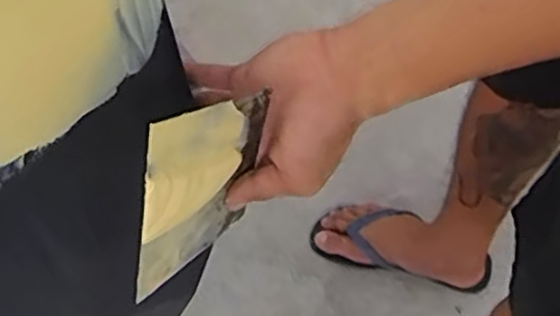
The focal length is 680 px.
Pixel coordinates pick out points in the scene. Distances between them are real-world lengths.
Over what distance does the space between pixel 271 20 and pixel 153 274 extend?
94.5 centimetres

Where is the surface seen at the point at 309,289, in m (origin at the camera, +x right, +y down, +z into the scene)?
(0.045, 0.204, 1.059)

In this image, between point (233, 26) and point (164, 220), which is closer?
point (164, 220)

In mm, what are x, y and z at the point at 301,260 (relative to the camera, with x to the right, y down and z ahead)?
(33, 161, 1072)

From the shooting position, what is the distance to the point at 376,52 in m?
0.380

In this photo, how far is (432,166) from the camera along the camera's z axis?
1167 millimetres

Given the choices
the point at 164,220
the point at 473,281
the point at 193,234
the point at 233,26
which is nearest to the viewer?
the point at 164,220

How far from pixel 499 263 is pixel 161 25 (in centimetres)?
82.7

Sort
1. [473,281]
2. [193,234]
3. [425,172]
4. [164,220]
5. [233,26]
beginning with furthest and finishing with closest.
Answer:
[233,26] → [425,172] → [473,281] → [193,234] → [164,220]

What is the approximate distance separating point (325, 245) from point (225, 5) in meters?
0.534

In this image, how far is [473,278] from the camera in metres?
1.053

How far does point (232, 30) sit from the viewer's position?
130.3cm

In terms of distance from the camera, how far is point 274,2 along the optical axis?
4.342 ft

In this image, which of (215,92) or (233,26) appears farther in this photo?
(233,26)

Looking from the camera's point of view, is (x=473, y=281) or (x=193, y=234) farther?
(x=473, y=281)

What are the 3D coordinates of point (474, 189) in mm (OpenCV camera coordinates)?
(243, 41, 893)

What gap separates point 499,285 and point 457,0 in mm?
795

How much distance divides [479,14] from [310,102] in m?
0.101

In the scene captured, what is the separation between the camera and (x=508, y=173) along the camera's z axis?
868 millimetres

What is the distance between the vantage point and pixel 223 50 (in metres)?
1.287

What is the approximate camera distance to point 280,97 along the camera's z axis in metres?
0.417

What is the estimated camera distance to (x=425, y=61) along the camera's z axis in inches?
14.61

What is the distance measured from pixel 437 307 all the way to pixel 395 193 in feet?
0.646
